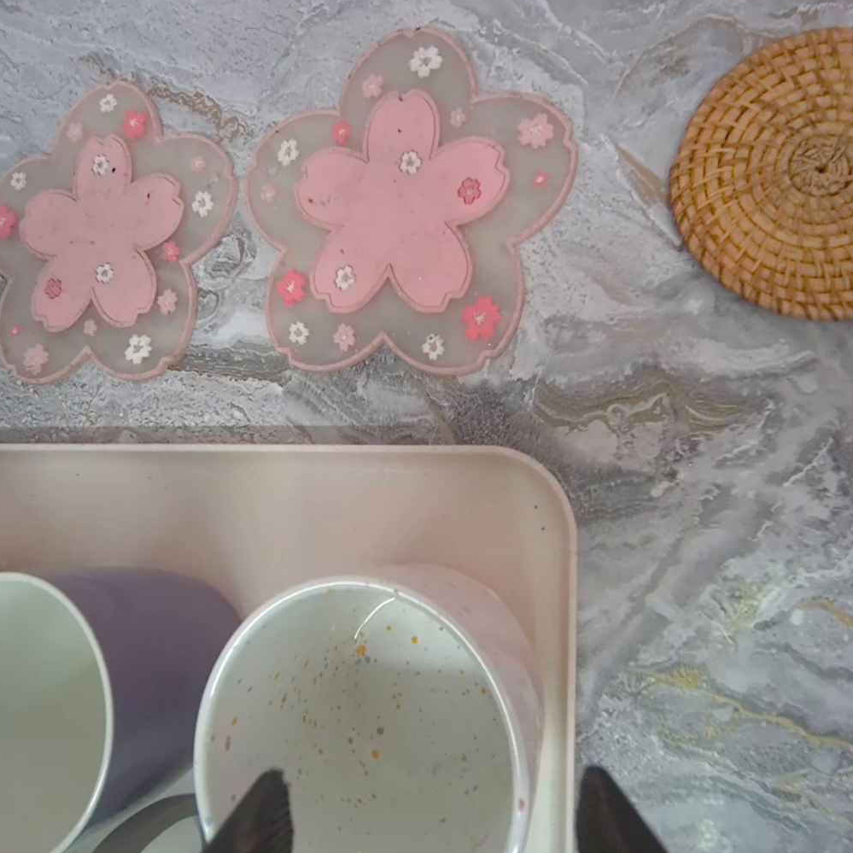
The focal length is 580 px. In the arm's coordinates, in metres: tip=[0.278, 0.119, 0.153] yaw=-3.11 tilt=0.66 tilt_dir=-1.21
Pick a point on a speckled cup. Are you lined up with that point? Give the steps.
Speckled cup: at (367, 667)
Going straight down, the gripper lands at: (510, 663)
Error right in the image ≈ -0.057 m
Error up in the image ≈ -0.001 m
Image right, in the arm's axes = (cos(yaw), sin(yaw)) = (cos(-3.11), sin(-3.11)) = (-1.000, -0.032)
Image up, in the arm's axes = (-sin(yaw), cos(yaw)) = (0.032, -1.000)
Move = error right · image right + error up · image up = -0.057 · (-1.000, -0.032) + (-0.001) · (0.032, -1.000) = (0.057, 0.003) m
Target = tip + move = (0.278, 0.119) + (0.057, 0.003) = (0.335, 0.122) m
Length of the move = √(0.057² + 0.003²) = 0.057 m
Lined up (within 0.02 m)? 0.057 ≥ 0.02, so no
